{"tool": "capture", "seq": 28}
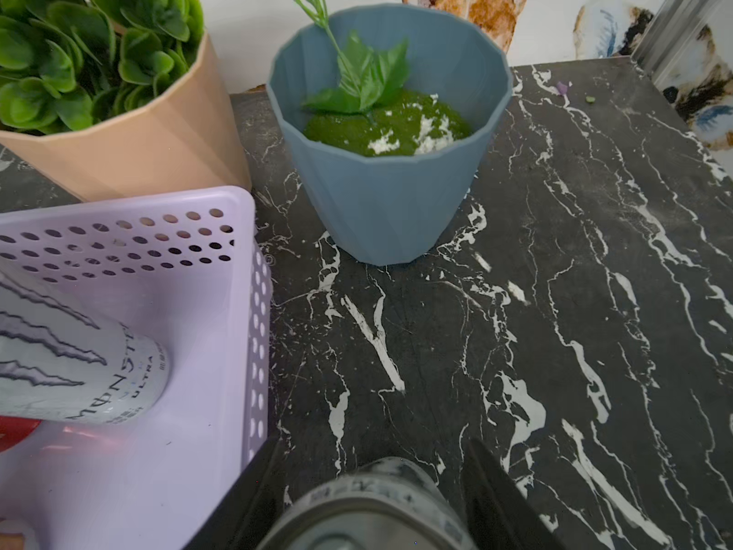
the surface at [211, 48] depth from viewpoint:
20.5 centimeters
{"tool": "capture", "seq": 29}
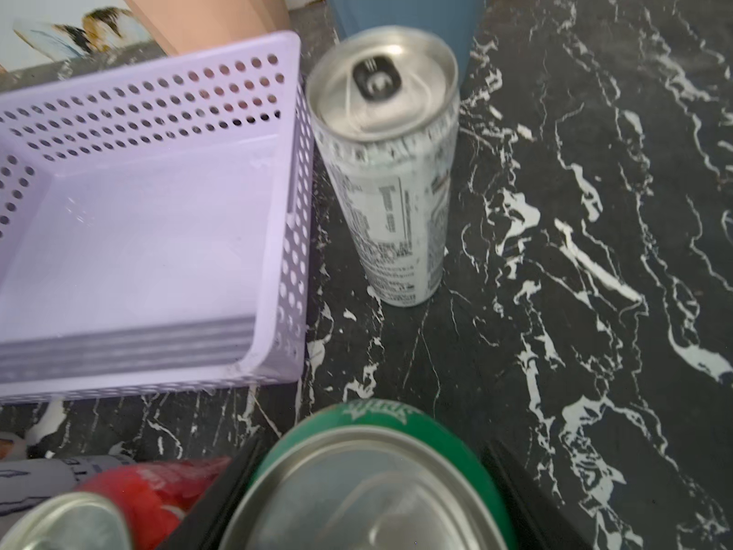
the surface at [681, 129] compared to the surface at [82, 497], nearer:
the surface at [82, 497]
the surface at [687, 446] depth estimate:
16.7 centimeters
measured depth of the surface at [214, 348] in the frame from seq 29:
24.4 centimeters
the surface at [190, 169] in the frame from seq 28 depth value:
21.1 centimeters
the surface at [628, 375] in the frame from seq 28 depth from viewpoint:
21.3 centimeters
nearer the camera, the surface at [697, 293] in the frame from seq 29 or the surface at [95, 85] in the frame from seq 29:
the surface at [697, 293] in the frame from seq 29
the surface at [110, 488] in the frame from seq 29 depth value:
10.7 centimeters
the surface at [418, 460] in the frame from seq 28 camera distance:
19.7 centimeters
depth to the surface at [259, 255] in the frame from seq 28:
22.4 centimeters
